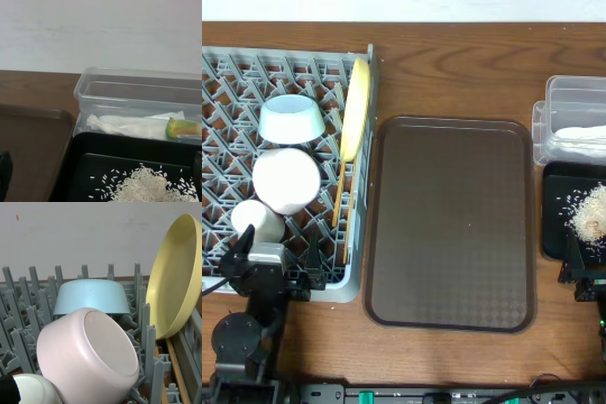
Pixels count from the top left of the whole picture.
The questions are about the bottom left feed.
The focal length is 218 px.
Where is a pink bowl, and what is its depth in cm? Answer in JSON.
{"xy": [88, 360], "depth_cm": 18.7}
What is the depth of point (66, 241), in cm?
56.1
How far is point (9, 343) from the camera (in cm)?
34.0
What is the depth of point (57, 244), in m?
0.56
